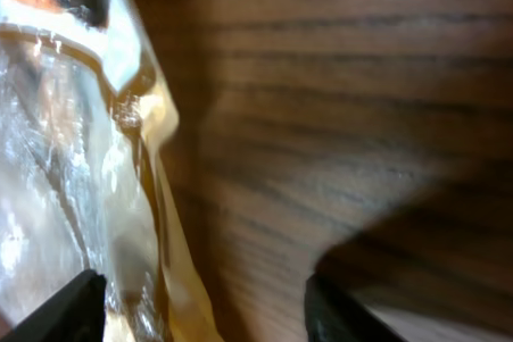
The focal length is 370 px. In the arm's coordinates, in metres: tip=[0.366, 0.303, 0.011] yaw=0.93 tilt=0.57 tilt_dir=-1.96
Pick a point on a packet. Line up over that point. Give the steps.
Packet: pixel (29, 117)
Spot straight below the gripper: (245, 249)
Offset right in the picture: about -0.079 m
Offset up in the picture: about 0.026 m
Picture right, in the arm's axes = (cos(yaw), sin(yaw)) = (cos(0.93), sin(0.93)) = (0.598, 0.802)
Picture up, in the arm's axes = (-sin(yaw), cos(yaw)) = (-0.802, 0.598)
Move = offset right * picture right + offset up * picture up = -0.079 * (0.598, 0.802) + 0.026 * (-0.802, 0.598) = (-0.068, -0.048) m
Goal = tip + move = (0.366, 0.303) + (-0.068, -0.048) = (0.298, 0.255) m
Distance to move = sqrt((-0.068)^2 + (-0.048)^2) = 0.083 m
Lined up before moving (within 0.02 m)? 0.083 >= 0.02, so no
